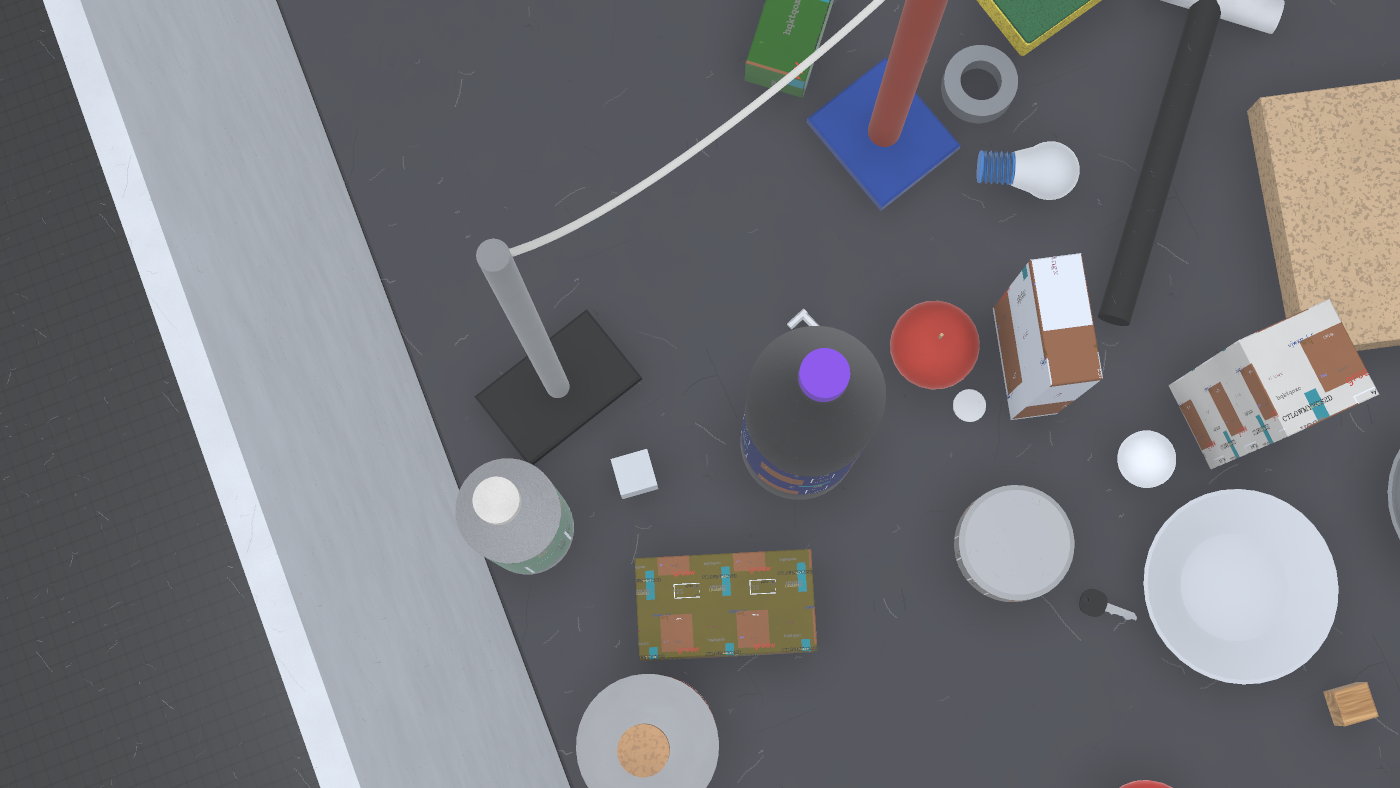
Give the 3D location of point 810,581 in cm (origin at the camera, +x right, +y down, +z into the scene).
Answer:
(7.8, 13.3, 129.2)

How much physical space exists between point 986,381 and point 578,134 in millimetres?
370

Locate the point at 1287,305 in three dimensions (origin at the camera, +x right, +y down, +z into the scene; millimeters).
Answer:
(448, -68, 1391)

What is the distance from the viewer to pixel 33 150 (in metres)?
2.27

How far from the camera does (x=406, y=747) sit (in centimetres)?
116.2

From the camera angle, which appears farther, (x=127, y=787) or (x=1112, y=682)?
(x=127, y=787)

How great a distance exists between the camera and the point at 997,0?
140.3cm

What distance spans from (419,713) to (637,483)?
0.760ft

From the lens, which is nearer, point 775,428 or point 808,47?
point 775,428

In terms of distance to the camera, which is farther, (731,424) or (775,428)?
(731,424)

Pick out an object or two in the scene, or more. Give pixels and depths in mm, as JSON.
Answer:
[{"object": "key", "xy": [1101, 605], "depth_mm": 1361}, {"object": "bottle", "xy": [514, 516], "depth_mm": 1170}]

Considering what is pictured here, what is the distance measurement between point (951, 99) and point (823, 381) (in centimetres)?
41.5

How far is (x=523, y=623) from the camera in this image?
1364mm

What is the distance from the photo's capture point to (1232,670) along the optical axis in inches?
52.75

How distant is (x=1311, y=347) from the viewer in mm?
1206

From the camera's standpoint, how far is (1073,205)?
1413 millimetres

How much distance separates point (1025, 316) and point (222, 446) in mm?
569

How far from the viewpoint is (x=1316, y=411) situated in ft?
3.94
